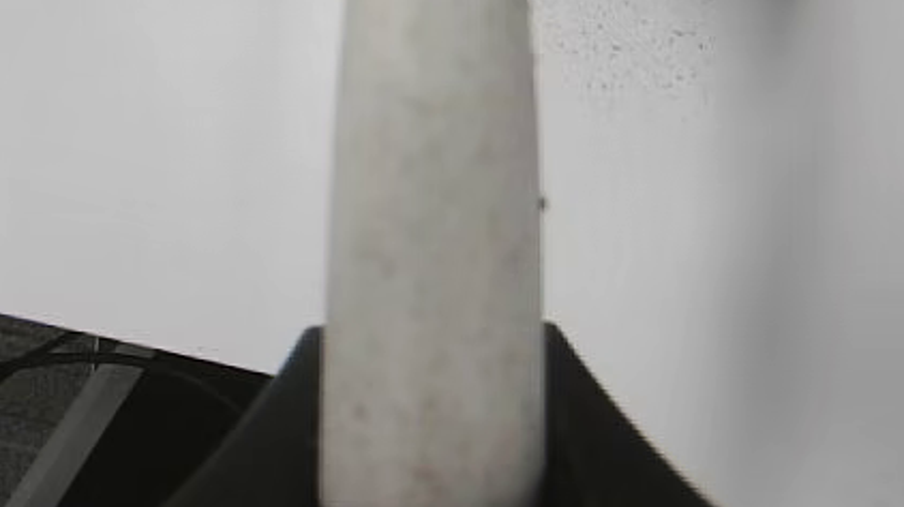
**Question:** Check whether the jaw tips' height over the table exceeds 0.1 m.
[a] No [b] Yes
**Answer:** b

